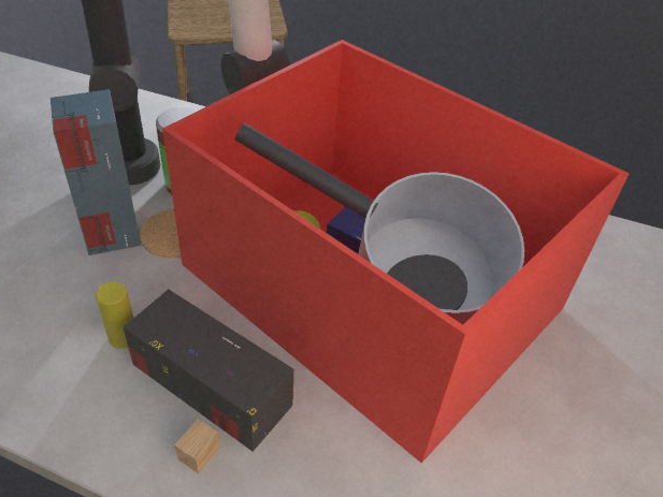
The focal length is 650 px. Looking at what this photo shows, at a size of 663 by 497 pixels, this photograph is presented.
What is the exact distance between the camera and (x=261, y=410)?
64.7 cm

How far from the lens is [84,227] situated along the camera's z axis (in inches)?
32.63

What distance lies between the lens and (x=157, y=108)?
1.125 metres

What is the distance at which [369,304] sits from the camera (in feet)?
1.982

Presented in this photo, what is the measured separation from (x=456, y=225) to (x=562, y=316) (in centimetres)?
18.4

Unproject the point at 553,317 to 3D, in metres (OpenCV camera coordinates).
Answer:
(0.278, 0.086, 0.833)

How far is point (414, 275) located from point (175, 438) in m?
0.322

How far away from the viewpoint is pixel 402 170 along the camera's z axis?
2.996ft

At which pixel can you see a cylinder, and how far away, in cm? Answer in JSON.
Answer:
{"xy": [114, 311], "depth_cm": 71.2}

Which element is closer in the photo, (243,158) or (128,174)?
(243,158)

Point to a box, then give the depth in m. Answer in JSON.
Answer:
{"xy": [95, 170], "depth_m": 0.776}

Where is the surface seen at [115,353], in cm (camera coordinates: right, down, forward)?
(-25.6, 12.5, 75.6)

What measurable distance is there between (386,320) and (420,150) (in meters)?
0.343

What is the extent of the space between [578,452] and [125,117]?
716mm

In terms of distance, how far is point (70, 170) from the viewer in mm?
764

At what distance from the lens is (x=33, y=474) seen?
5.256 ft

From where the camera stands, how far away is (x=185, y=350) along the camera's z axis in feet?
2.228

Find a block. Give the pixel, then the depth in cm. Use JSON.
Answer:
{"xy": [198, 446], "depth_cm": 64.8}

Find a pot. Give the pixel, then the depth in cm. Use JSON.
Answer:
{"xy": [420, 221], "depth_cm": 81.1}

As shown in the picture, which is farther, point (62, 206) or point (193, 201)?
point (62, 206)

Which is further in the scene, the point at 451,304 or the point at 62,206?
the point at 62,206
